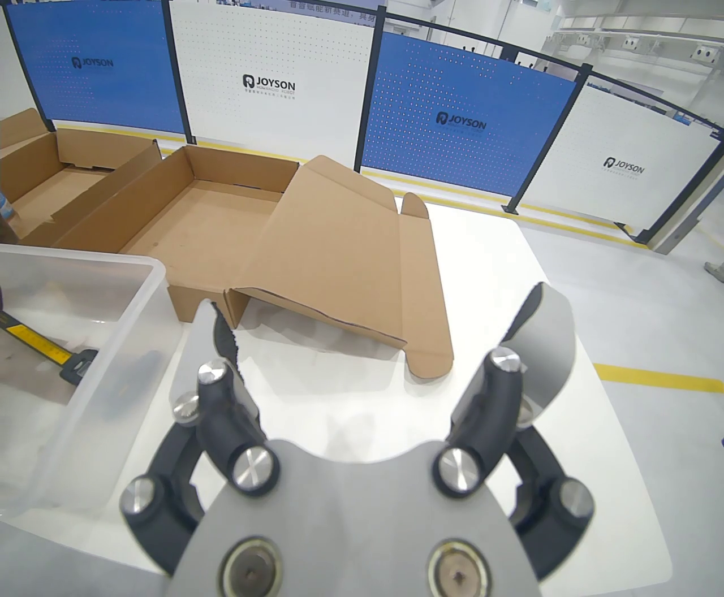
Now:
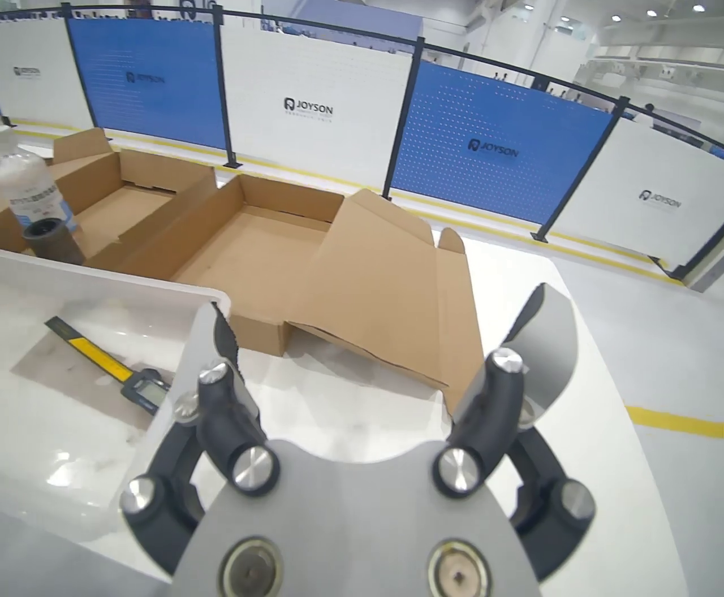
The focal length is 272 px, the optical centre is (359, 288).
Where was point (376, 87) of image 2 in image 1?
[339, 61]
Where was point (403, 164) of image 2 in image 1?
[371, 140]
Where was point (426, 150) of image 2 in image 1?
[395, 125]
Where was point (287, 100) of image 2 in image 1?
[246, 78]
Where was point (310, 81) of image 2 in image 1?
[269, 55]
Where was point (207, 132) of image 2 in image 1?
[163, 117]
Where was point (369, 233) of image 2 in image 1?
[326, 200]
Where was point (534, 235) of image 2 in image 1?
[504, 208]
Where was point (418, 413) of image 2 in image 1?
[379, 374]
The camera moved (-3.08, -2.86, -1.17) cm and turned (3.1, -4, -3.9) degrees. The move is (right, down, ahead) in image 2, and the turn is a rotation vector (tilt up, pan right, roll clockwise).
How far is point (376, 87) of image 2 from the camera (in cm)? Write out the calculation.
Match in image 1: (339, 61)
Lens distortion: too large to triangulate
Depth by eye ~ 197.3 cm
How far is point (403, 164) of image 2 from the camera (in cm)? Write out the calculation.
Match in image 1: (371, 140)
Lens distortion: small
Without the rotation = (371, 140) rotated by (-3.1, 4, 3.9) degrees = (399, 159)
Parallax in y = 159 - 164 = -5 px, too small to triangulate
Depth by eye ~ 230.9 cm
